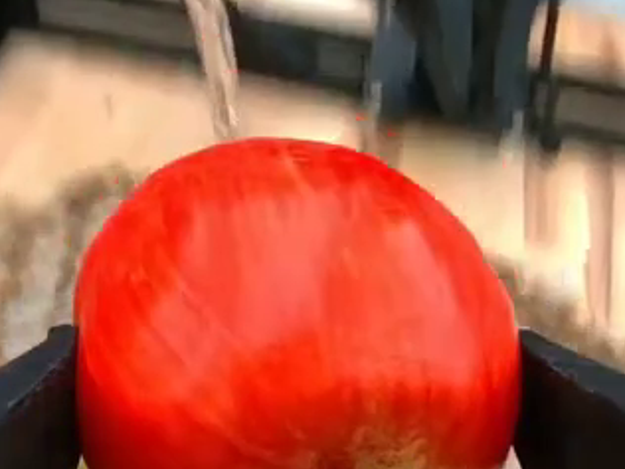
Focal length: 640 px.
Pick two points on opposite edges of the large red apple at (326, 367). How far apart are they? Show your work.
Physical span ≈ 6.3 cm
Opposite edges: (78, 367), (517, 367)
Span in pixels = 517 − 78 = 439 px
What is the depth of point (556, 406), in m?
0.09
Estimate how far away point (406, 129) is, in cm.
49.8
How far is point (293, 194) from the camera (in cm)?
9.1
